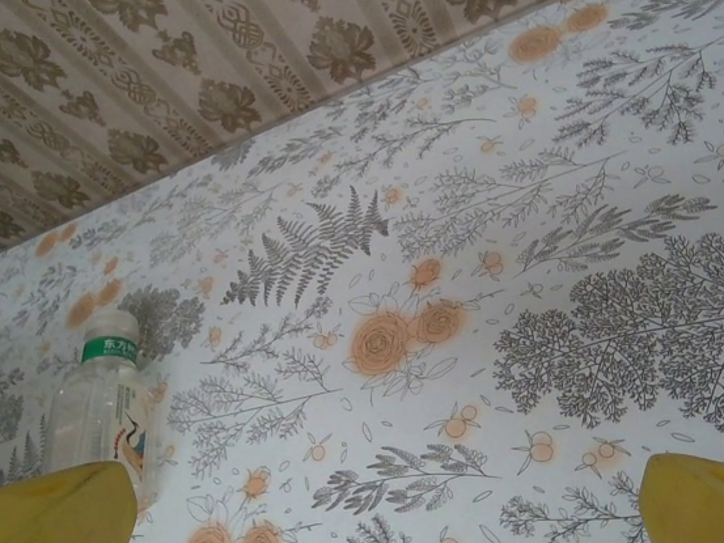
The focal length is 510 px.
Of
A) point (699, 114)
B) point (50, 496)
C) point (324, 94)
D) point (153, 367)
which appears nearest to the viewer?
point (50, 496)

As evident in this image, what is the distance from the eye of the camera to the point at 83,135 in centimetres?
59.6

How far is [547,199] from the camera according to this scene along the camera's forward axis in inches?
12.68

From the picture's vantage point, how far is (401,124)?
0.43 meters

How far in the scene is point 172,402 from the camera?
0.40 metres

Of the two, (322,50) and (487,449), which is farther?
(322,50)

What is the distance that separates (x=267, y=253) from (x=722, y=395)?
0.33 metres

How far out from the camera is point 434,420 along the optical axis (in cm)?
28.6

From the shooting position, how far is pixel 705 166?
0.28m

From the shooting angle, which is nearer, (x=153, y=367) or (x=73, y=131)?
(x=153, y=367)

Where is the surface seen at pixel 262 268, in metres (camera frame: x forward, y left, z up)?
(0.427, 0.082, 0.002)

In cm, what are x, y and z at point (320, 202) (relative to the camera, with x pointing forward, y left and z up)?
(43.2, 3.5, 5.8)

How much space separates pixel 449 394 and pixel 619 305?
0.10 meters

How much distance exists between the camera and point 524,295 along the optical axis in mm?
297

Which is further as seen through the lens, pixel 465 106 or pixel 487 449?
pixel 465 106

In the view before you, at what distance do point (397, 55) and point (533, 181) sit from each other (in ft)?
0.78

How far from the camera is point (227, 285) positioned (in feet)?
1.44

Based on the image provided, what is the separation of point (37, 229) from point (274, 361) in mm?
560

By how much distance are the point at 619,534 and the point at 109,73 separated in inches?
22.69

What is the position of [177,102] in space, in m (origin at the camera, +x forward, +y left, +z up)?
(0.555, 0.196, 0.180)

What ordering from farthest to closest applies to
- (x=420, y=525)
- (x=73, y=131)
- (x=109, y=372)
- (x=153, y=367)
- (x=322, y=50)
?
1. (x=73, y=131)
2. (x=322, y=50)
3. (x=153, y=367)
4. (x=109, y=372)
5. (x=420, y=525)

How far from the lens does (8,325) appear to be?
603 millimetres

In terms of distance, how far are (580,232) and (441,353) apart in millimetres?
110
